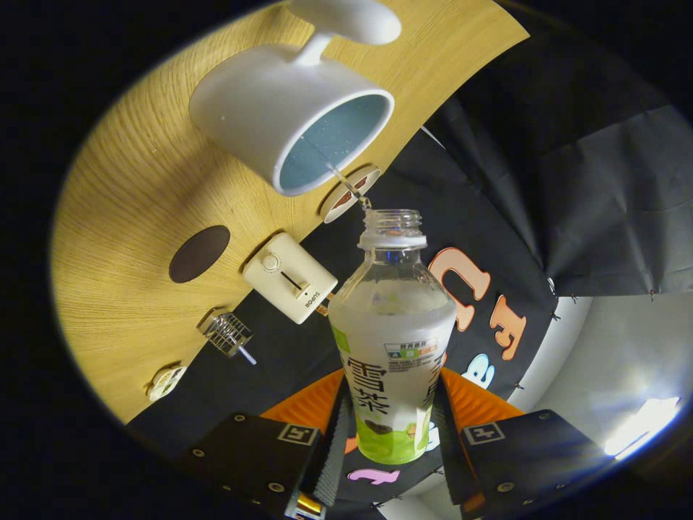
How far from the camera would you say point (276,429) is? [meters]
Close to 0.065 m.
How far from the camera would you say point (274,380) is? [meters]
Close to 0.581 m.
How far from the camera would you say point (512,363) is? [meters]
Close to 0.850 m.
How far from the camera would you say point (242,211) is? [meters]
Close to 0.246 m.
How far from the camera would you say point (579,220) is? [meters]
Close to 0.632 m.
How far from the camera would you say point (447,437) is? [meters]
Close to 0.063 m.
